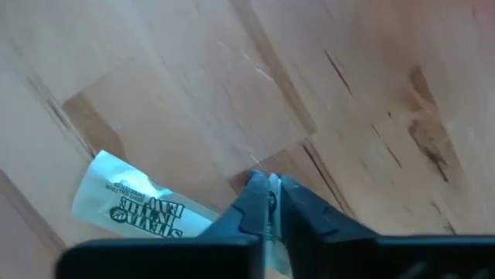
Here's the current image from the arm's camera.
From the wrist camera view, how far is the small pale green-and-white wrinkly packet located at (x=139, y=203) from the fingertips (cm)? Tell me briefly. Around 5.9 cm, I'd say.
